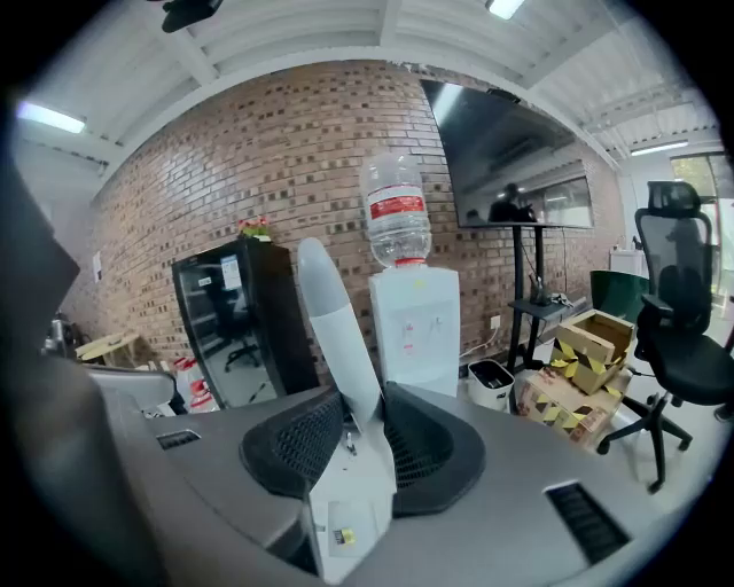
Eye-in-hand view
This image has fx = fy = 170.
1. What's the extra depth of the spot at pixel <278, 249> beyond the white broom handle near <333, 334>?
65.9 cm
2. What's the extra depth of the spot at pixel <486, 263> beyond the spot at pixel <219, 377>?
46.9 cm
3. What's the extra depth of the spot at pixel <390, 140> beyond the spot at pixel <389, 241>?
23.3 cm
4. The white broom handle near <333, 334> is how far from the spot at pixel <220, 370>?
79.1 cm
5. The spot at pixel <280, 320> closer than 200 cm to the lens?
yes
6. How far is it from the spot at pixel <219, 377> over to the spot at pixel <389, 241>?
88.2 cm
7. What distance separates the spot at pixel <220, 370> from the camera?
54.8 cm
